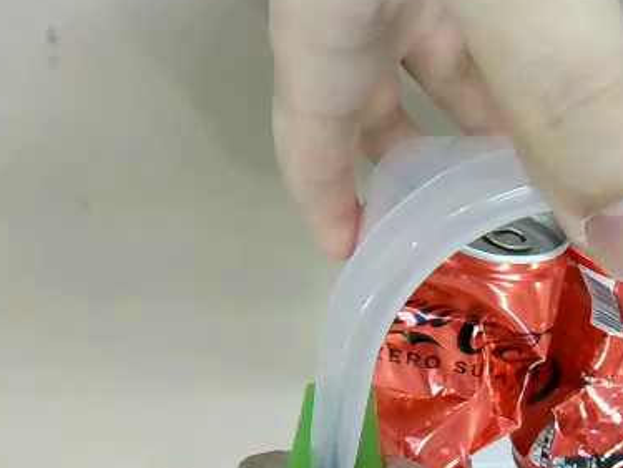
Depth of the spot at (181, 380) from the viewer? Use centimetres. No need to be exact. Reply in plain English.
Approximately 36 cm.
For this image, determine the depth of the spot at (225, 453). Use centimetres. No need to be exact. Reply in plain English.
The depth is 39 cm.
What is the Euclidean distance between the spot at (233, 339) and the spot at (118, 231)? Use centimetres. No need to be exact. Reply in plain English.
Around 10 cm.
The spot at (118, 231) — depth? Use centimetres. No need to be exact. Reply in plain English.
Its depth is about 32 cm.
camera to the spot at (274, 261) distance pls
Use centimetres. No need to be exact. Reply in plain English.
Its depth is about 34 cm.
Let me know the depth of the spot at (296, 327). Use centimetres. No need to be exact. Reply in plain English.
Estimated at 36 cm.
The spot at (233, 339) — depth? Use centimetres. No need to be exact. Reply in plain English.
Estimated at 36 cm.
